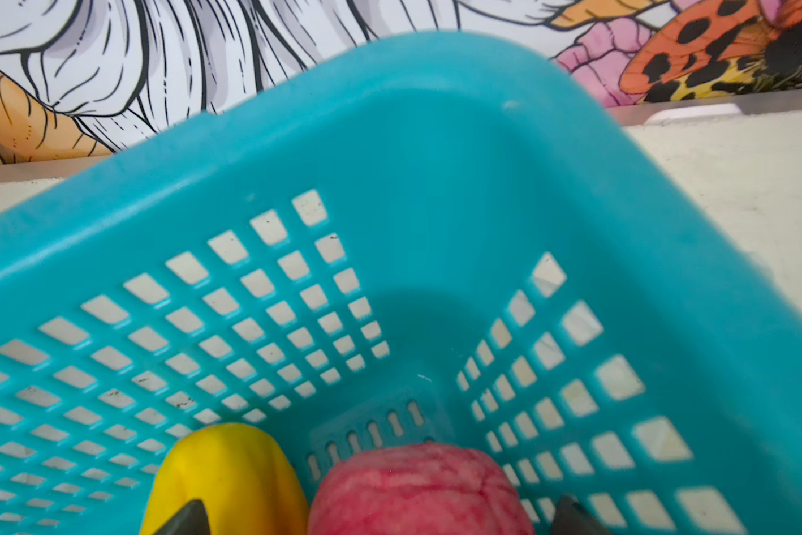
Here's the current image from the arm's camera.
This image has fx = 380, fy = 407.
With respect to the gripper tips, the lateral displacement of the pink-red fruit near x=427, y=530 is 1.2 cm to the right.
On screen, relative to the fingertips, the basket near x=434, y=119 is higher.
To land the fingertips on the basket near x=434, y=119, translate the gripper 1.3 cm to the right, 8.4 cm up and 2.3 cm forward.
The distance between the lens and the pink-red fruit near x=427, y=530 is 8.5 cm.
